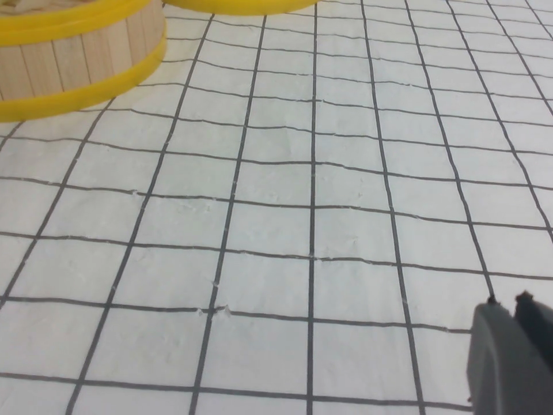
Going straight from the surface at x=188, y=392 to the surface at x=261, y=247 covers nine centimetres.
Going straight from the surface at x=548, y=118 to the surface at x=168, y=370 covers thirty-four centimetres.
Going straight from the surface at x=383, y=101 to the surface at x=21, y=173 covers twenty-six centimetres.
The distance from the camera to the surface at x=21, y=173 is thirty-two centimetres.
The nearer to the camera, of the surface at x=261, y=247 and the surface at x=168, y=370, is the surface at x=168, y=370.
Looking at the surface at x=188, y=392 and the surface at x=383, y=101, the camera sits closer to the surface at x=188, y=392.
